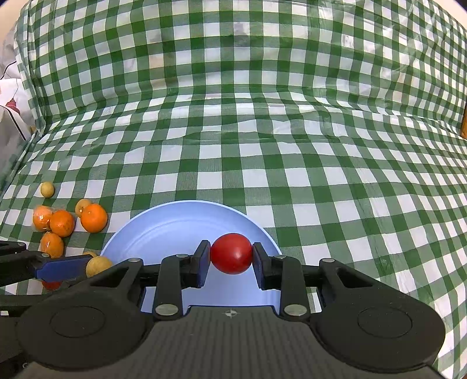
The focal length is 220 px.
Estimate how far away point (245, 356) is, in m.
0.04
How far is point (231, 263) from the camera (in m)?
0.13
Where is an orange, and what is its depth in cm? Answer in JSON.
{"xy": [93, 216], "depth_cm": 23.5}
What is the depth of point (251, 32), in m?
0.35
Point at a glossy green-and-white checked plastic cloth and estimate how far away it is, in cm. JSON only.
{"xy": [315, 119], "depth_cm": 36.9}
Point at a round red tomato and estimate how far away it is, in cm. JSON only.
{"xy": [231, 252], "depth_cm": 13.4}
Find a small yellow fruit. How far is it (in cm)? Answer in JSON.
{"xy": [96, 265], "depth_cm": 13.4}
